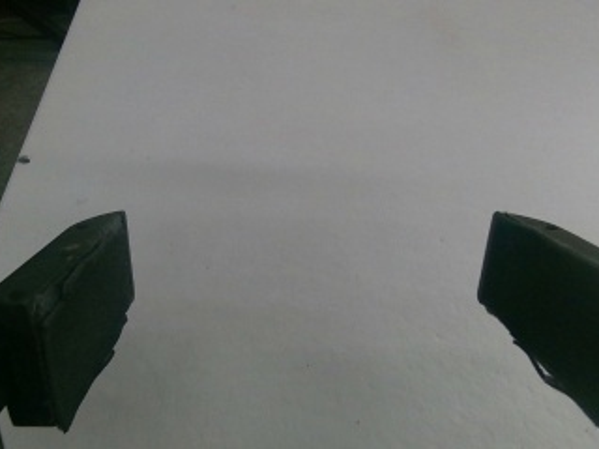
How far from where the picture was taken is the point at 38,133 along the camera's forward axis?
15.0 cm

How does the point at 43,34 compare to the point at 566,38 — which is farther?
the point at 43,34

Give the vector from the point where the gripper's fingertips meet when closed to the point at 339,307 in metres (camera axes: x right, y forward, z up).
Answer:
(0.013, 0.021, -0.025)

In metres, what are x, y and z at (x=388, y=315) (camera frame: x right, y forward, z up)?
(0.028, 0.135, -0.030)

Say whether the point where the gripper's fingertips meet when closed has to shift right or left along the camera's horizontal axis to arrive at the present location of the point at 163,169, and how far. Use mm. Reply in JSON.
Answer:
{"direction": "left", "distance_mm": 52}

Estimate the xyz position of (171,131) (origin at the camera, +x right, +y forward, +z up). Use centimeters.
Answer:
(-5.3, 16.4, 3.8)

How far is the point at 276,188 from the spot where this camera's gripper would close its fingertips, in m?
0.048

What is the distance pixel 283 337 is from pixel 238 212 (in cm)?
4.9

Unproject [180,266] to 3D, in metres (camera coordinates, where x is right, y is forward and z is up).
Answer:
(-0.039, 0.131, -0.014)

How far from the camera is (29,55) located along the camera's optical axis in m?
1.138

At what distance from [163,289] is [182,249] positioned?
1.5 cm

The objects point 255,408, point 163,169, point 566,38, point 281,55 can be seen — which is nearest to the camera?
point 255,408

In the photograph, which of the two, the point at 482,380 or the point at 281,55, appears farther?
the point at 281,55

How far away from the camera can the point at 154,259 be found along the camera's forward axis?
0.130 metres

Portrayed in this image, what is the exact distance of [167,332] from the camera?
118mm

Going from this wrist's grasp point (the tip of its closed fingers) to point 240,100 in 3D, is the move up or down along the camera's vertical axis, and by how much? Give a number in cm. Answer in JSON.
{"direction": "up", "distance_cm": 5.8}

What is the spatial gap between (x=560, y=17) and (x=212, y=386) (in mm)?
330

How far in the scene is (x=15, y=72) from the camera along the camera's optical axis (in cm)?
108.9

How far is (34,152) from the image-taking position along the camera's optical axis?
0.145 m

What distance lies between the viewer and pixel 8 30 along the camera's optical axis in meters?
1.177

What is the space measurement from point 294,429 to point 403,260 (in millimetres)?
69

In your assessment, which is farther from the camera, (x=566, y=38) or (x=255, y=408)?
(x=566, y=38)

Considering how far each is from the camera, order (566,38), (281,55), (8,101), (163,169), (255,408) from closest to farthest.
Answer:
(255,408) < (163,169) < (281,55) < (566,38) < (8,101)

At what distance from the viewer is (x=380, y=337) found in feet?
0.426

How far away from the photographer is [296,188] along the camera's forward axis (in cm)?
15.9

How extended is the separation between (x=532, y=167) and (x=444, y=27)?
0.385ft

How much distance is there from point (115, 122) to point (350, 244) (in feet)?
0.351
